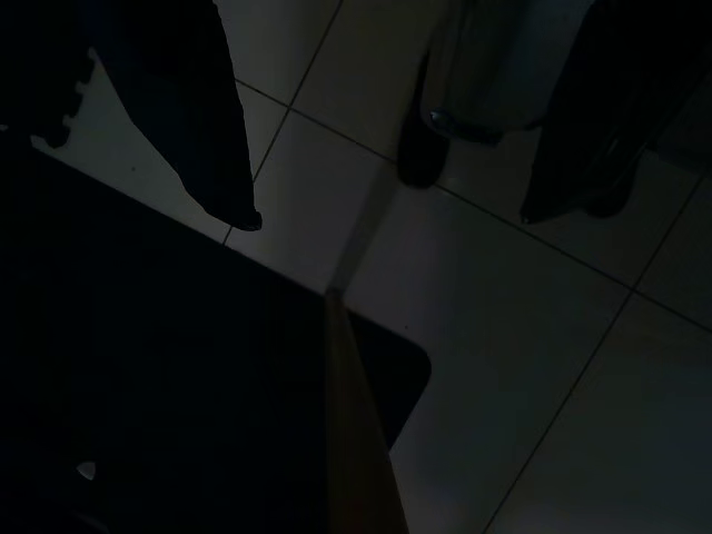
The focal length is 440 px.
The estimated depth of the point at (708, 401) from the camera is 659 mm.
Measured from the camera, the point at (501, 201) is 646 mm away.
Relative to the camera, the point at (336, 175) sits at a depth of 660 mm.
The camera's distance to the point at (572, 283) comes out to 653 mm.
The point at (493, 266) lies at roughly 659 mm from the camera.
Relative to the camera, the point at (651, 243) sits at a depth of 634 mm.
